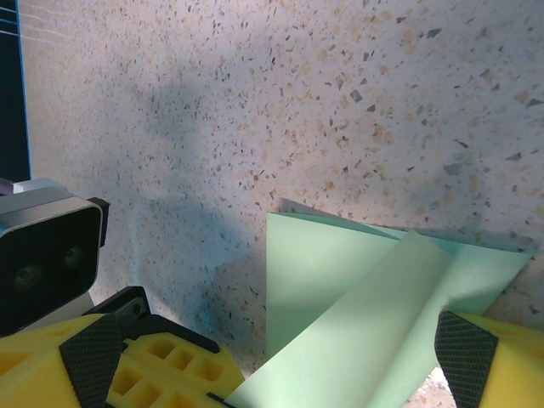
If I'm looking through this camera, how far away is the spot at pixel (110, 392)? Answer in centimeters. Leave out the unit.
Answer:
11.6
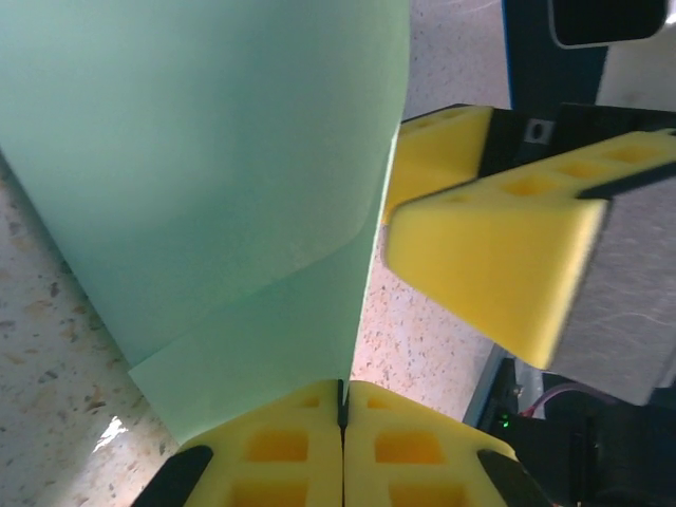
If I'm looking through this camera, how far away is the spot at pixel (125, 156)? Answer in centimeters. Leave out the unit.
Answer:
8.0
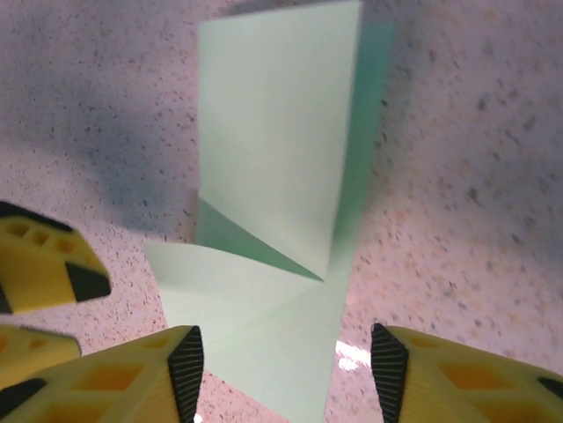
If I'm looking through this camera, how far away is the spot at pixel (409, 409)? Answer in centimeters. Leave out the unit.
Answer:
6.8
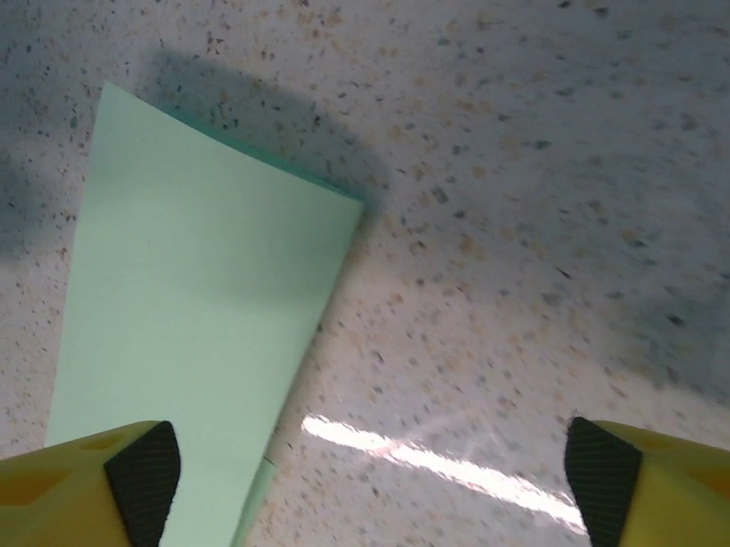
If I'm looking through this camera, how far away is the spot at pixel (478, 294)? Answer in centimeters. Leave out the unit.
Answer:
12.3
